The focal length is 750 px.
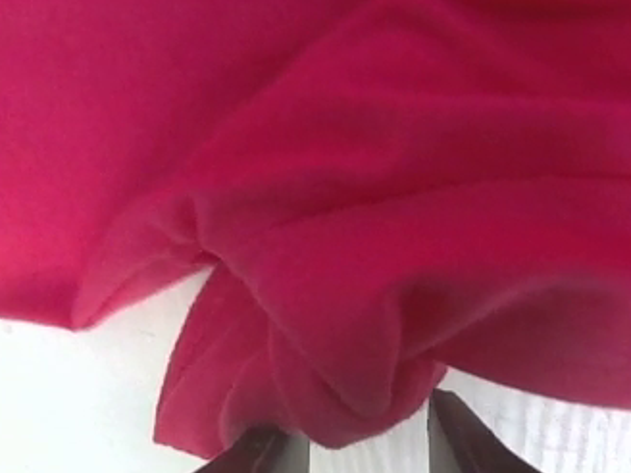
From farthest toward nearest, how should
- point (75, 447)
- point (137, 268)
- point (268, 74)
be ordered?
point (75, 447) → point (137, 268) → point (268, 74)

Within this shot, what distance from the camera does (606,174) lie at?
0.394 ft

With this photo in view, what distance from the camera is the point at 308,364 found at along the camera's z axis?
128mm

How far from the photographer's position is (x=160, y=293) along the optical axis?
0.558 feet

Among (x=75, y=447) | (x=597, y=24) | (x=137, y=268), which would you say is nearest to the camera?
(x=597, y=24)

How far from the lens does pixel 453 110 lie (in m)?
0.12

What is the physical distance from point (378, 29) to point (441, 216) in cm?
3.2

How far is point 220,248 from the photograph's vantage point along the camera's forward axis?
0.462 ft

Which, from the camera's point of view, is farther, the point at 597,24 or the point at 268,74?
the point at 268,74

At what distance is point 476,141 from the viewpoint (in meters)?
0.12

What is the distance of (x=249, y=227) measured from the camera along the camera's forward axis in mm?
136

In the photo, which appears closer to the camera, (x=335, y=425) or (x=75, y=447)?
(x=335, y=425)

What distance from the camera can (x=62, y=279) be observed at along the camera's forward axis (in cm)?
17.5

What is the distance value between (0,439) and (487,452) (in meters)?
0.15

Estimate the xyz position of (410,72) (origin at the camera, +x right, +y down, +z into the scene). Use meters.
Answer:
(0.015, -0.027, 0.123)

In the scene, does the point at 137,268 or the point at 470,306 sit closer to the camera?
the point at 470,306

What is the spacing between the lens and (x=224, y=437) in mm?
143

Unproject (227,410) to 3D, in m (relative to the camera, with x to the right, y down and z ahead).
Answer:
(-0.017, 0.033, 0.141)

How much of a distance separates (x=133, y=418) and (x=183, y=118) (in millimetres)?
81

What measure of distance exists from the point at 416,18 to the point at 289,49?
0.080ft

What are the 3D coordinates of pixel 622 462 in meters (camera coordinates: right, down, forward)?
(0.066, 0.048, 0.154)

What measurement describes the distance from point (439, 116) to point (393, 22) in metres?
0.02
